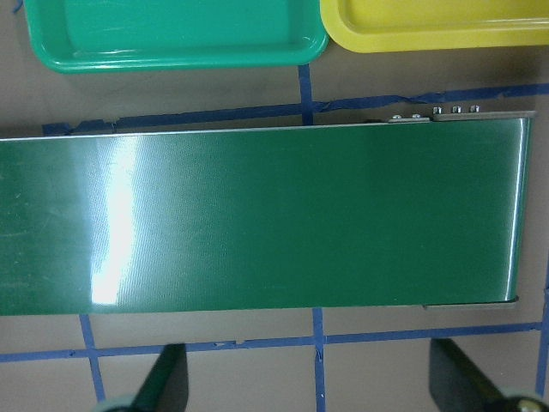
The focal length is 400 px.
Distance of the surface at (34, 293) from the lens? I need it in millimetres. roughly 339 mm
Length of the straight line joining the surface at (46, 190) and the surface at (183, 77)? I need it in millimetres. roughly 150 mm
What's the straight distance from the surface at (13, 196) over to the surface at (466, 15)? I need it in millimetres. roughly 407 mm
